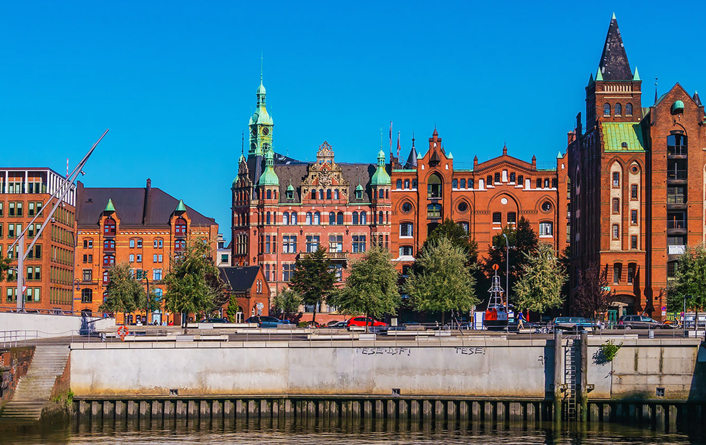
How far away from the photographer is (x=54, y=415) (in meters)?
62.0

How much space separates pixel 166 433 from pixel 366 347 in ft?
46.2

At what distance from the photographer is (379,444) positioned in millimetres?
56116

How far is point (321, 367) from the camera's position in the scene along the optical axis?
67.2 metres

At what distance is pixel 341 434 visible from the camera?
59.9 meters

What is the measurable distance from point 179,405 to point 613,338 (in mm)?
27570

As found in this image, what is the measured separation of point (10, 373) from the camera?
5975 centimetres

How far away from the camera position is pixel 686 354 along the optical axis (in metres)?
66.4

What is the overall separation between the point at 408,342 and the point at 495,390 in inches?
248

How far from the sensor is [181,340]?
68.9m

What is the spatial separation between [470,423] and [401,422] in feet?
13.8

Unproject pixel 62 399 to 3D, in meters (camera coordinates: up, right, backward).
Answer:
(-10.57, -17.37, -63.73)

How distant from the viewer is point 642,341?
6655 centimetres

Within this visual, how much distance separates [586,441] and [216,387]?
75.6 feet

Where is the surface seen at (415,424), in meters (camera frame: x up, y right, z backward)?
(-12.15, 3.79, -64.08)

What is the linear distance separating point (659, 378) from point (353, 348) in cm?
1913

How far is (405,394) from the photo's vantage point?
6678cm

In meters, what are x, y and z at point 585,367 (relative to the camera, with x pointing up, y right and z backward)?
(-8.95, 14.39, -65.91)
